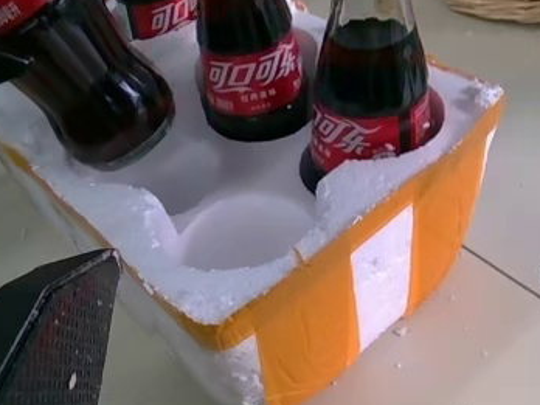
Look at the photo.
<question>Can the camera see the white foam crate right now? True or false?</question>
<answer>true</answer>
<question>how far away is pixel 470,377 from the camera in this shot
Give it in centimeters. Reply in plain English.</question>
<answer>The scene depth at pixel 470,377 is 28.2 centimeters.</answer>
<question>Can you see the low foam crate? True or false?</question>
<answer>true</answer>
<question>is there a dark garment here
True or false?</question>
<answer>false</answer>
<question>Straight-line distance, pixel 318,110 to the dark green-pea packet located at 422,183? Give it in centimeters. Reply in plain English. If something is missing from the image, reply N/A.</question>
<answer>N/A</answer>
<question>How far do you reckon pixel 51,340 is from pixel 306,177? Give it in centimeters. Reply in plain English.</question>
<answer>A straight line from pixel 51,340 to pixel 306,177 would be 22.0 centimeters long.</answer>
